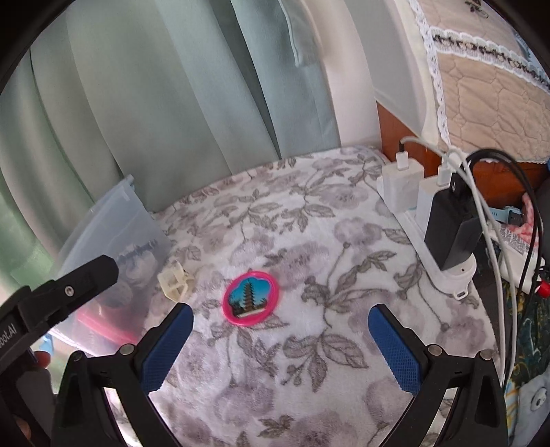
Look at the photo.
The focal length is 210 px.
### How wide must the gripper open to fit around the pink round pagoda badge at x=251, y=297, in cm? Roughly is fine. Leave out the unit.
7

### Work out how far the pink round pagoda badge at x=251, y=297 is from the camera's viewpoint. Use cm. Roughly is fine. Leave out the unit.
24

